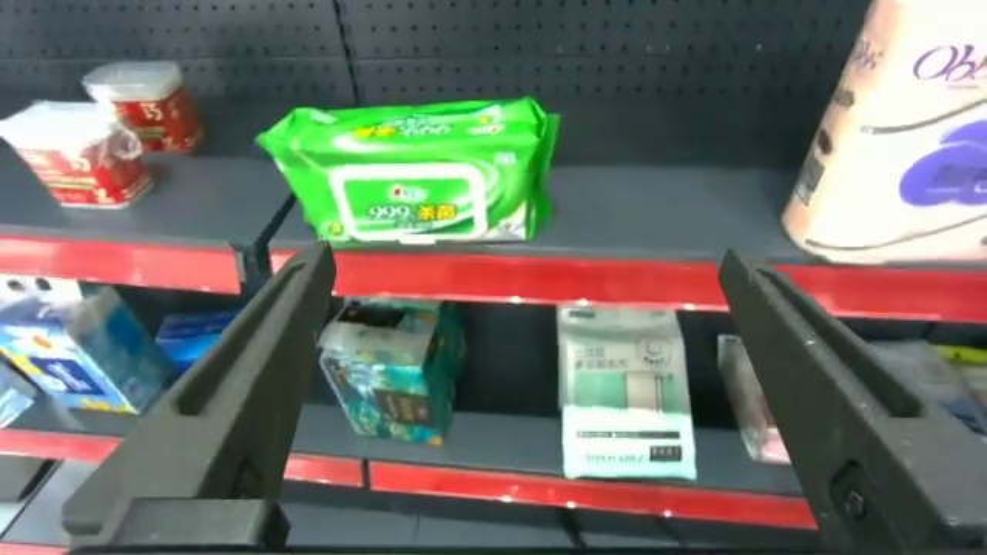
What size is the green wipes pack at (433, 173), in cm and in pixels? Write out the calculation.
Actual size ≈ 19.6 cm
Opposite edges: (287, 180), (549, 168)
Size in pixels = sqrt((549 - 287)^2 + (180 - 168)^2) = 262 px
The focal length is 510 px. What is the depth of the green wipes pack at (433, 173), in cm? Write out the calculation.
Distance = focal length * actual size / size in pixels = 510 * 19.6 / 262 = 38.2 cm
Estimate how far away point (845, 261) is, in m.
0.39
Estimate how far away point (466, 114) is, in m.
0.38
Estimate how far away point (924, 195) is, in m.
0.35
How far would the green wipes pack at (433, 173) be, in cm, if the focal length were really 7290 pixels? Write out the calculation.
Distance = focal length * actual size / size in pixels = 7290 * 19.6 / 262 = 545.4 cm
